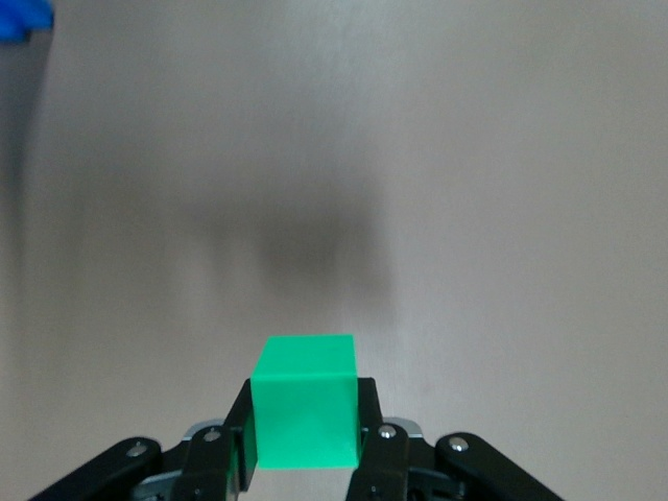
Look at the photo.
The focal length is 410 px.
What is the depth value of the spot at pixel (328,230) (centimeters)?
28.0 cm
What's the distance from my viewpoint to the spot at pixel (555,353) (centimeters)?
27.5 cm
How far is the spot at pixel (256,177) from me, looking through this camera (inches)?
11.1 in
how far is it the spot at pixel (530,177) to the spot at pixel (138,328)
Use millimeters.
292 mm
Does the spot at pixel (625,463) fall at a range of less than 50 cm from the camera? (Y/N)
Y
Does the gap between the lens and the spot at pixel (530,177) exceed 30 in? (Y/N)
N
